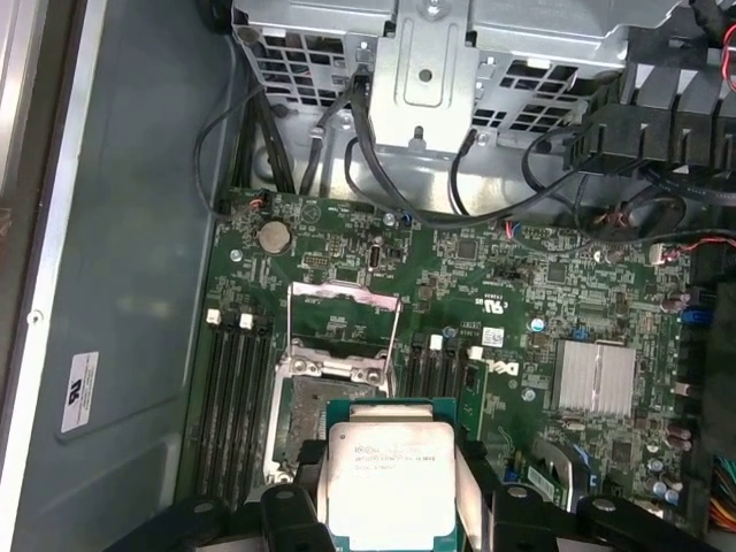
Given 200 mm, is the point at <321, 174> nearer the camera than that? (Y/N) N
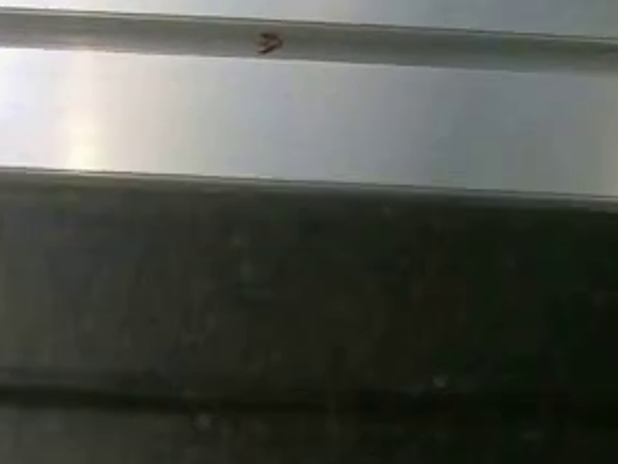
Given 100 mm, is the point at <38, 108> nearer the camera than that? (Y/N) N
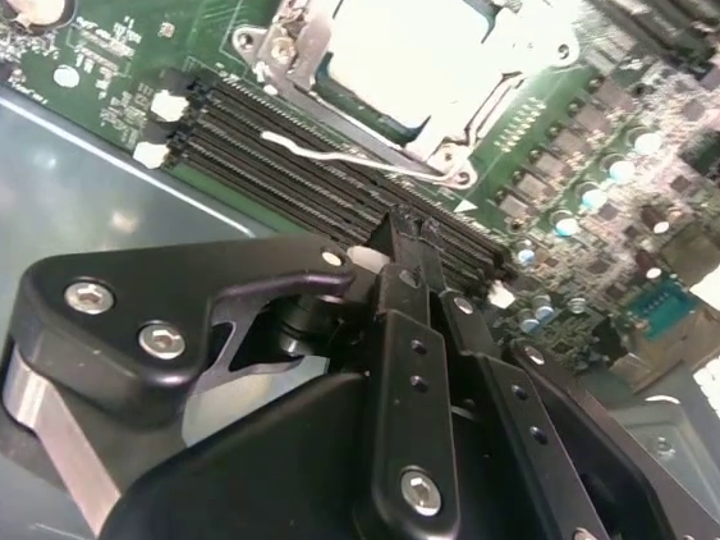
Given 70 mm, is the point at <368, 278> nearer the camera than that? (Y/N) N
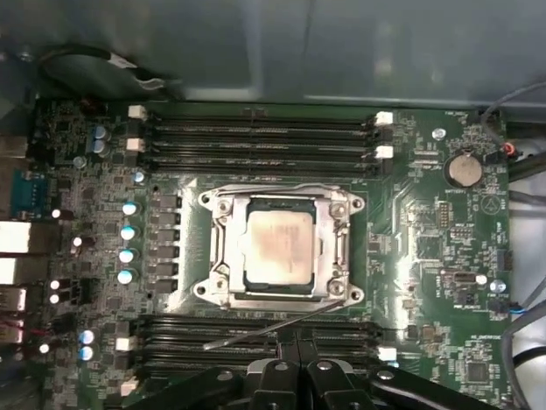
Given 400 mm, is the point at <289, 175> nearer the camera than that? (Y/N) Y
